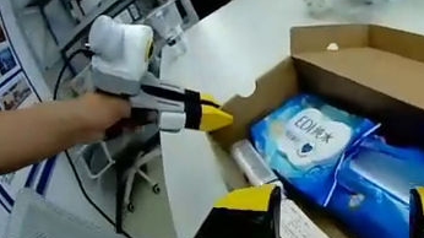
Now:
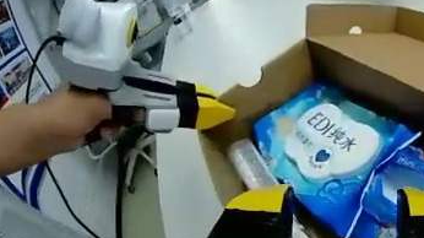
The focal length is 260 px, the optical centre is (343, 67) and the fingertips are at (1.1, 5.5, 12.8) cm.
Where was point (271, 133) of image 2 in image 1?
[265, 134]
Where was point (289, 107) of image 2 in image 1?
[280, 113]
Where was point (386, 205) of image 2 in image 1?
[353, 176]
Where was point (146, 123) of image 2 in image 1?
[158, 123]
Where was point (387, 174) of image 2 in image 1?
[355, 155]
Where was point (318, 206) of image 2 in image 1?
[303, 184]
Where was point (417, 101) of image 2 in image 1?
[380, 101]
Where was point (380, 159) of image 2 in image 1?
[349, 144]
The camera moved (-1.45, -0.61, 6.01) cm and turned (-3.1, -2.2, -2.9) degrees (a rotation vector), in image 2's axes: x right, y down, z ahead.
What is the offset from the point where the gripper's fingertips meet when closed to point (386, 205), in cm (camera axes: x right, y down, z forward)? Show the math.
Same point in image 1: (353, 176)
Lens distortion: too large to triangulate
Depth by eye ≈ 14.4 cm
Right of the camera ≈ 2.7 cm
Down from the camera ≈ 8.6 cm
From the fingertips = (right, down, depth) − fingertips = (2.7, 8.6, 14.4) − (1.1, 5.5, 12.8) = (1.6, 3.1, 1.6) cm
Between the fingers? no
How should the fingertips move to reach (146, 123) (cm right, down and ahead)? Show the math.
Same point in image 1: (158, 123)
Lens distortion: too large to triangulate
Depth by eye ≈ 16.7 cm
Right of the camera ≈ -16.4 cm
Down from the camera ≈ 4.6 cm
From the fingertips = (right, down, depth) − fingertips = (-16.4, 4.6, 16.7) − (1.1, 5.5, 12.8) = (-17.5, -0.9, 3.9) cm
Between the fingers? no
